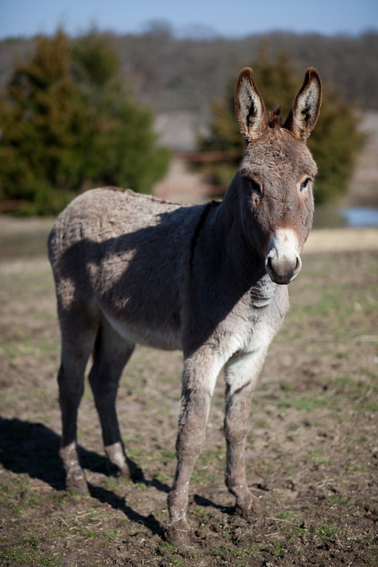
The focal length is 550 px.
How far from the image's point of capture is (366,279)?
884 centimetres

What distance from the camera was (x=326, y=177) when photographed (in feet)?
74.1

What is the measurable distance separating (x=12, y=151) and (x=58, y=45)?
4.39 meters

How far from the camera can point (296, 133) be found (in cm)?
305

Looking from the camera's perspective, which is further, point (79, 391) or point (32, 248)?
point (32, 248)

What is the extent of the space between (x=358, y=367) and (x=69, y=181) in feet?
58.1

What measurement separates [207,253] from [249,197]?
56cm

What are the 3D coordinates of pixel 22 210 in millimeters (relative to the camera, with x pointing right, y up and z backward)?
(-6057, 2651, -20016)

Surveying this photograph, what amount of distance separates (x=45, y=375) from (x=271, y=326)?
3.30 m

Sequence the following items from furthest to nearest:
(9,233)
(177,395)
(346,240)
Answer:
(9,233), (346,240), (177,395)

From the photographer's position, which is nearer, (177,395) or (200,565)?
(200,565)

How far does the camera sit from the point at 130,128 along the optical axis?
72.6ft

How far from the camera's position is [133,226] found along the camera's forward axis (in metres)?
3.92

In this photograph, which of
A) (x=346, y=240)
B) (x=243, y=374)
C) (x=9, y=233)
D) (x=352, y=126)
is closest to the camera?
(x=243, y=374)

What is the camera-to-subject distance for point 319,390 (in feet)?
17.1

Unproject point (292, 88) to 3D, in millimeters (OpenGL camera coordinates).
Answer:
(4403, 8300, -23438)

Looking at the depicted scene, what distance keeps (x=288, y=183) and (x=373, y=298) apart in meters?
5.49

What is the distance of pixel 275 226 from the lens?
270 cm

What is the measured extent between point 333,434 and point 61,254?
256 cm

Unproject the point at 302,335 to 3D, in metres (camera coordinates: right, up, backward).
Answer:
(1.37, -0.63, -6.65)

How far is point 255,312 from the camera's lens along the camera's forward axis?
126 inches

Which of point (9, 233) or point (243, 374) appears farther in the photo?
point (9, 233)

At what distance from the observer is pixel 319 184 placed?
74.3ft
